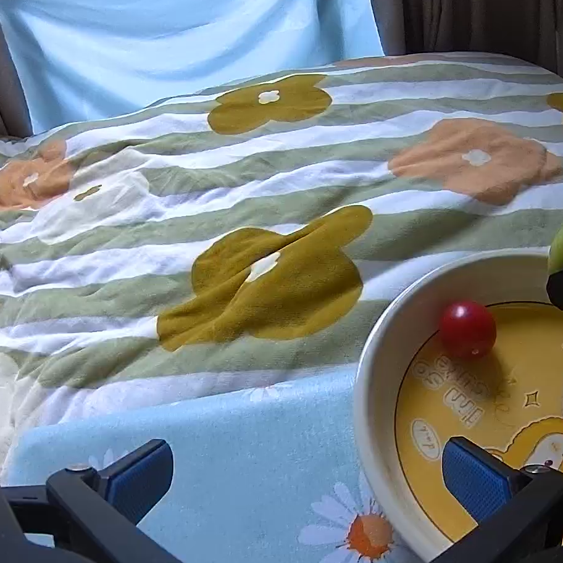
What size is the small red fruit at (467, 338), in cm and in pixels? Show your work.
Actual size ≈ 3.1 cm
Endpoints: (462, 302), (471, 359)
Apparent size = √((471 − 462)² + (359 − 302)²) = 58 px
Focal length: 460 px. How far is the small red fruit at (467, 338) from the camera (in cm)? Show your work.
Distance from the camera = focal length × actual size ÷ apparent size = 460 × 3.1 ÷ 58 = 24.6 cm
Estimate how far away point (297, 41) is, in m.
1.196
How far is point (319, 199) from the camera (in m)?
0.671
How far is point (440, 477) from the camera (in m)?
0.206
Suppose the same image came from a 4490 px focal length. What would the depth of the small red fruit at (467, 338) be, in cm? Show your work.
Distance from the camera = focal length × actual size ÷ apparent size = 4490 × 3.1 ÷ 58 = 240.0 cm
